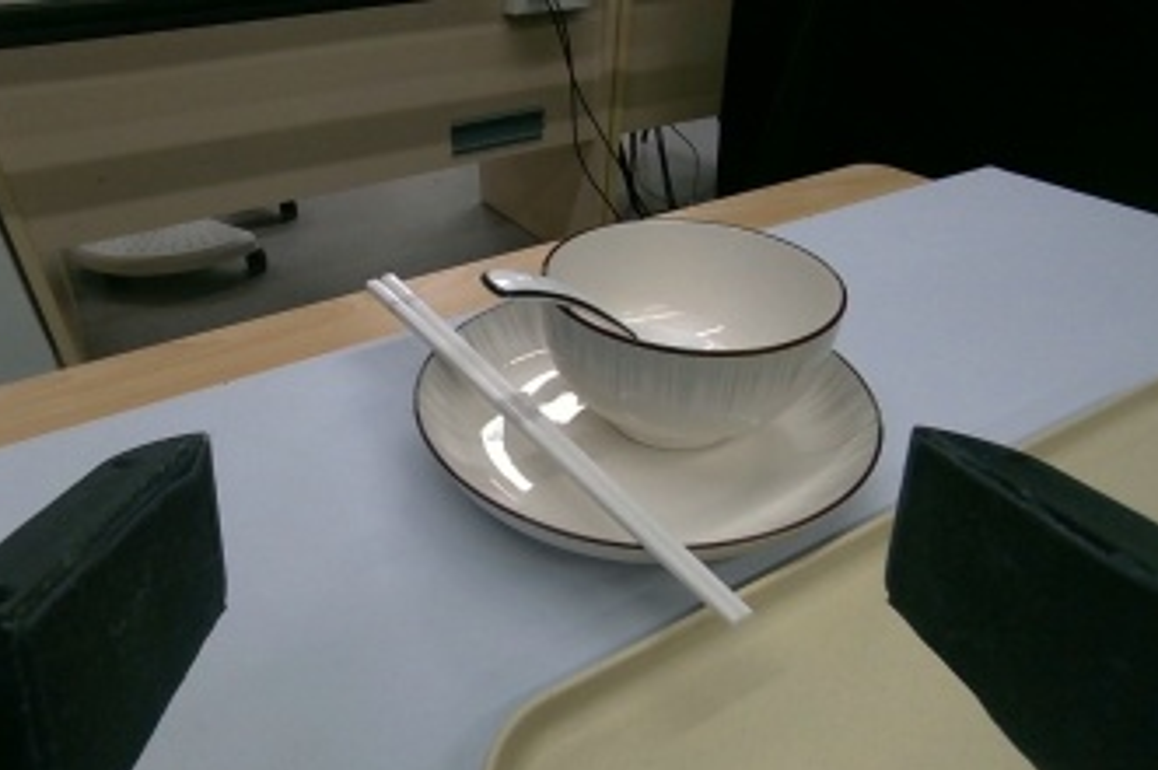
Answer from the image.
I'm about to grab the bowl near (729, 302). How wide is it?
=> About 98 millimetres across.
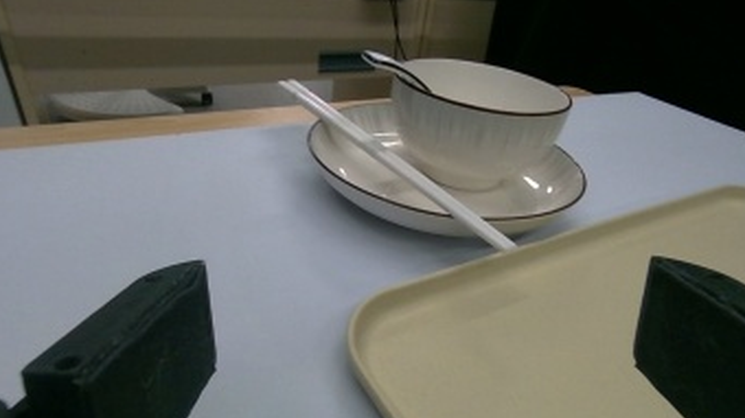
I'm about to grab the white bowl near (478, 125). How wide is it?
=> About 96 millimetres across.
